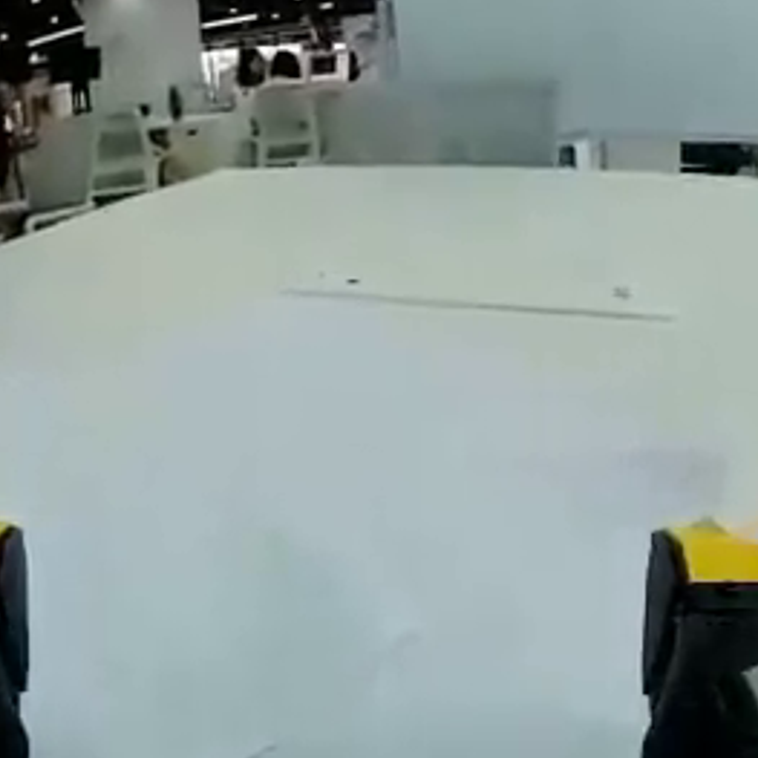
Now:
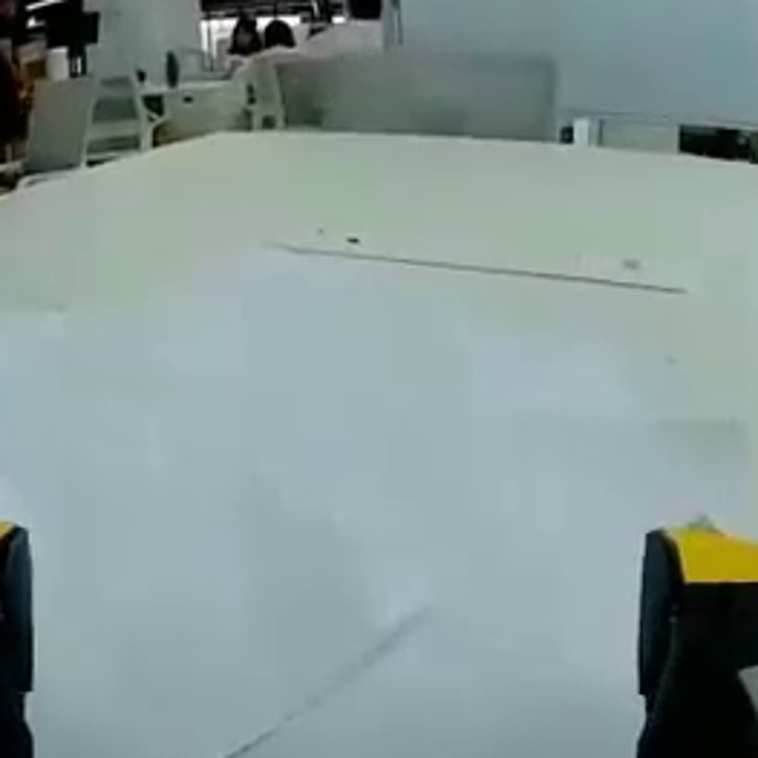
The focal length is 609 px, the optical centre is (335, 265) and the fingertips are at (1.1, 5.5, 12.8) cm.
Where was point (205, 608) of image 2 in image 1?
[209, 635]
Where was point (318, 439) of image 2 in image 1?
[318, 478]
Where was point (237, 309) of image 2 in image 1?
[242, 352]
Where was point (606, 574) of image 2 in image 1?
[604, 597]
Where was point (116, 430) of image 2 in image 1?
[124, 471]
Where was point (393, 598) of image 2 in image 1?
[389, 626]
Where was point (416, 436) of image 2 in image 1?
[413, 473]
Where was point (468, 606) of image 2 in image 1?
[467, 633]
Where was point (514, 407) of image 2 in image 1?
[510, 441]
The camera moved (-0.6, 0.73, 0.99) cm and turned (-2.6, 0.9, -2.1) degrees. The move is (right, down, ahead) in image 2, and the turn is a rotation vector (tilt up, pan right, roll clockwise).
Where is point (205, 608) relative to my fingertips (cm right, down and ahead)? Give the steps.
Match in image 1: (209, 635)
Lens distortion: too large to triangulate
Depth by eye ≈ 14.5 cm
Right of the camera ≈ -3.5 cm
Down from the camera ≈ 9.4 cm
From the fingertips = (right, down, depth) − fingertips = (-3.5, 9.4, 14.5) − (1.1, 5.5, 12.8) = (-4.6, 3.9, 1.7) cm
If I closed now, would that point be between the fingertips? no
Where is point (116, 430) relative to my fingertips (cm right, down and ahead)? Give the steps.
Match in image 1: (124, 471)
Lens distortion: too large to triangulate
Depth by eye ≈ 22.9 cm
Right of the camera ≈ -8.9 cm
Down from the camera ≈ 6.7 cm
From the fingertips = (right, down, depth) − fingertips = (-8.9, 6.7, 22.9) − (1.1, 5.5, 12.8) = (-10.0, 1.2, 10.1) cm
If I closed now, would that point be between the fingertips? no
